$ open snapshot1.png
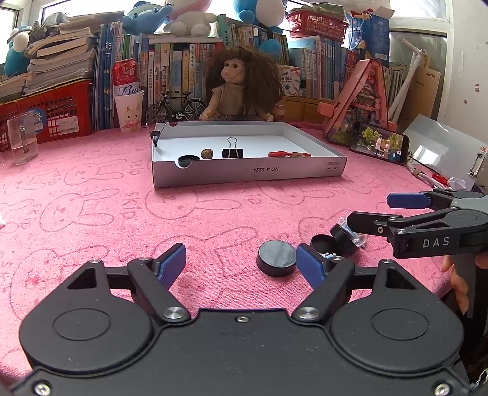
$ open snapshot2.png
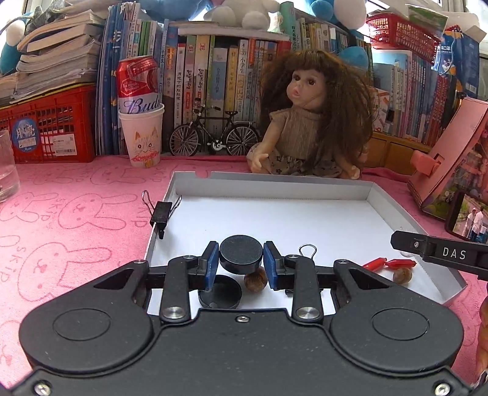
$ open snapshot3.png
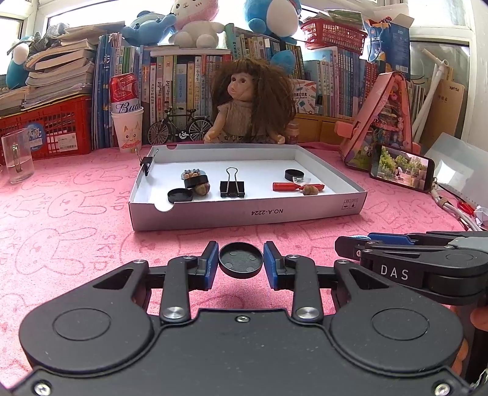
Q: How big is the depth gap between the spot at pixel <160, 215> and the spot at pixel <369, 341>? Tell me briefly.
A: It's 0.178 m farther away.
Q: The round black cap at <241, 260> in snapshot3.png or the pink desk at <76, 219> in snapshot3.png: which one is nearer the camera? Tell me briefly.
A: That would be the round black cap.
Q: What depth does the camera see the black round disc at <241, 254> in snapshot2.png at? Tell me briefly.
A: Estimated at 0.151 m.
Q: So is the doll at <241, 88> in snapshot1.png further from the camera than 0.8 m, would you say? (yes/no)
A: no
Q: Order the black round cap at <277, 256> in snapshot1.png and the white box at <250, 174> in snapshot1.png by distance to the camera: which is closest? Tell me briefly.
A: The black round cap is the nearer one.
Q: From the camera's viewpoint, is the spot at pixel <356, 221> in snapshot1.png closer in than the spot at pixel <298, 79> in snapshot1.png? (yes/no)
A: yes
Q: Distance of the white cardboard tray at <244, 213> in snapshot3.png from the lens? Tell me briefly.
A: 0.245 m or so.
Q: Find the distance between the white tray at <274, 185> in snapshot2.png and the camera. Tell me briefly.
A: Looks like 0.299 m.
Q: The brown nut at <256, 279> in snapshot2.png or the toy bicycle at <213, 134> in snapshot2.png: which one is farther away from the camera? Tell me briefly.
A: That would be the toy bicycle.
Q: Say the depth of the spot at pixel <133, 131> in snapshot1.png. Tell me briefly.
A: That's 0.505 m.
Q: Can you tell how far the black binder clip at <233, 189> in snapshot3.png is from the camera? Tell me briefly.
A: That's 0.313 m.
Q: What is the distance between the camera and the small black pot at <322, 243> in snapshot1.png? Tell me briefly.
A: Roughly 0.199 m from the viewpoint.
